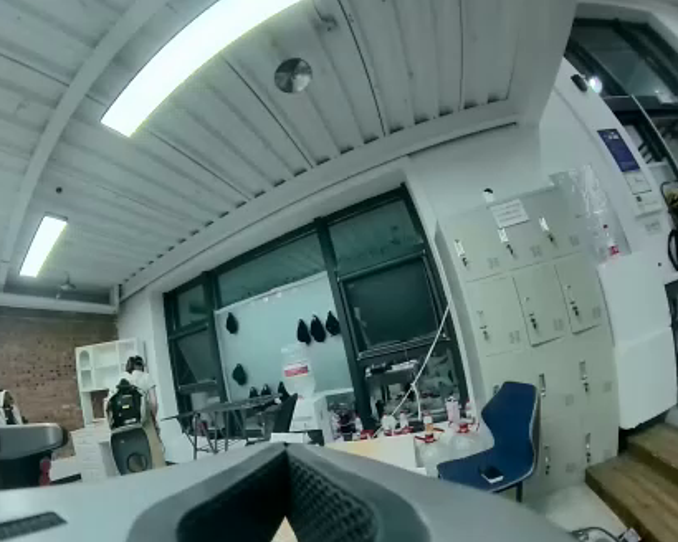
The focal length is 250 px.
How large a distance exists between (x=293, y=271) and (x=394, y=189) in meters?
1.398

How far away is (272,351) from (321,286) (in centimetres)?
92.7

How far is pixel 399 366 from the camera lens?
2268 mm

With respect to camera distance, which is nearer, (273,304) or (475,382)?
(475,382)

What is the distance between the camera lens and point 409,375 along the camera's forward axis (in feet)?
7.326

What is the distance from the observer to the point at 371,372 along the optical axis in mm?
2323

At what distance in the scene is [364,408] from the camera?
211.9 cm

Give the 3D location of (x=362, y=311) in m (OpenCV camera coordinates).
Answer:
(0.250, 0.407, 2.558)

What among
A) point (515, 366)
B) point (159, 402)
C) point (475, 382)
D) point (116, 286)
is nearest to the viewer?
point (515, 366)

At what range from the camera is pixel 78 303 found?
8.304 ft

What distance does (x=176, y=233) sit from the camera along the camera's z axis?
2.689m

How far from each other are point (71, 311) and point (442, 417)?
203.56 inches

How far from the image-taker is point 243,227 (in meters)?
2.653

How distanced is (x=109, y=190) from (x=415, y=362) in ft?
10.653

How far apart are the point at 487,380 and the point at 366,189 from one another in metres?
1.940

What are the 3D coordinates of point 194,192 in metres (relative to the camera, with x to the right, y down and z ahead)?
(-1.384, -0.834, 2.229)

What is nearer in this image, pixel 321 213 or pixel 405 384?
pixel 405 384

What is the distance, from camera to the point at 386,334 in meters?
2.487

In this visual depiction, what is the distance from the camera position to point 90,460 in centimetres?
154.2

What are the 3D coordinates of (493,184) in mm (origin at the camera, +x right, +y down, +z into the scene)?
(1306, -761, 2033)

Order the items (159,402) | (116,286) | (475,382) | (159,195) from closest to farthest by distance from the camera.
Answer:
(475,382) < (159,195) < (159,402) < (116,286)

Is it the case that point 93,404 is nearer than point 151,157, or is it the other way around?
point 151,157

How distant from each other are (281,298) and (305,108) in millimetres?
1868
